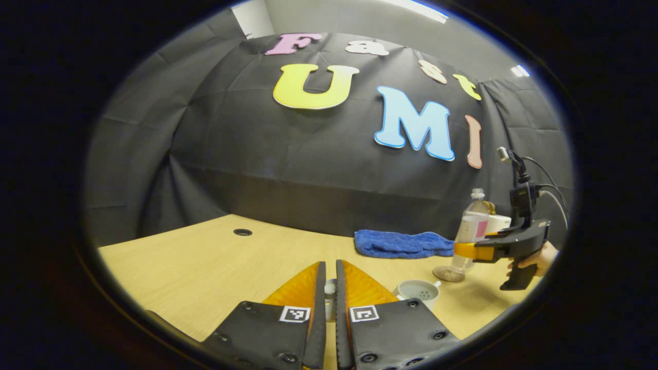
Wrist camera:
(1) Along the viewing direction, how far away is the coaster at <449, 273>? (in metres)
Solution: around 0.275 m
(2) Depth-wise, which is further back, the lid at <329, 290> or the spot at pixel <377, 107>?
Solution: the spot at pixel <377, 107>
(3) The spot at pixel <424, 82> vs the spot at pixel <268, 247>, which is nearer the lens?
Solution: the spot at pixel <268, 247>
